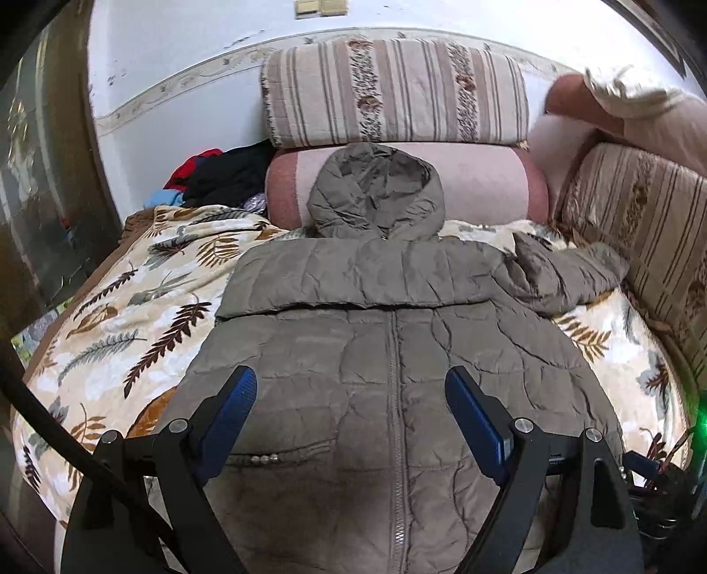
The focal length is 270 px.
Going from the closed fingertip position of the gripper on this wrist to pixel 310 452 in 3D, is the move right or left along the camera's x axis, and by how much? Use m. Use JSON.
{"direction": "left", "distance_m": 0.037}

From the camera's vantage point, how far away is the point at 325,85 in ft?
1.75

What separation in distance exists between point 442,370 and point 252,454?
0.21m

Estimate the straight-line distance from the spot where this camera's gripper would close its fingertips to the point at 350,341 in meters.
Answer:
0.19

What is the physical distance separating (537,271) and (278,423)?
16.17 inches

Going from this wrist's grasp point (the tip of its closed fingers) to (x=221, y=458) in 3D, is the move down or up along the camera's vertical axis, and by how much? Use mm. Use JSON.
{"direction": "down", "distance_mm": 19}

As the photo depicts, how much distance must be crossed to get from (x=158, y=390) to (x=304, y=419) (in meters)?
0.23

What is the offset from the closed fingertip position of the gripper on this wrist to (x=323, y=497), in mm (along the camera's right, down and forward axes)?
(-23, 131, 47)

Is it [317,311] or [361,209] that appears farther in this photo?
[361,209]

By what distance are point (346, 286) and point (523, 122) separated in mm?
753

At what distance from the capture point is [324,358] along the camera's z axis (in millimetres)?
300

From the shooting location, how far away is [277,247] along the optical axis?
17.62 inches

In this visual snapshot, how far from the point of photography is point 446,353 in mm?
299

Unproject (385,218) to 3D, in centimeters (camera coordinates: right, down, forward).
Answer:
(7.2, -16.4, 56.6)

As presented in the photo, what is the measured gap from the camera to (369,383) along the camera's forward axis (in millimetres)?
274

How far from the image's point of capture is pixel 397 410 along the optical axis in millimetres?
245

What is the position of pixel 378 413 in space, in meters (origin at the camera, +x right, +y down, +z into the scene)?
(0.025, 0.113, 0.243)

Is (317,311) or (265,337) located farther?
(317,311)

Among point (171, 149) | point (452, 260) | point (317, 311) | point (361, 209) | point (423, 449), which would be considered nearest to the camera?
point (423, 449)

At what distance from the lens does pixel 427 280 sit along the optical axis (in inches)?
15.08

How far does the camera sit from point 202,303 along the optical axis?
1.397ft

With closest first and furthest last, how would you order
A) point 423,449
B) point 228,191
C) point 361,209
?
point 423,449
point 361,209
point 228,191

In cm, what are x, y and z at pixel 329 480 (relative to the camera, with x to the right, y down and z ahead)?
(-1.9, 15.6, 19.0)

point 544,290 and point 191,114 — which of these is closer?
point 544,290

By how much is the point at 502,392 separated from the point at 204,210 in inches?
31.28

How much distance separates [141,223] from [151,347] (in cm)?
61.2

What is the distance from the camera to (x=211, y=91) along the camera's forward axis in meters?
0.67
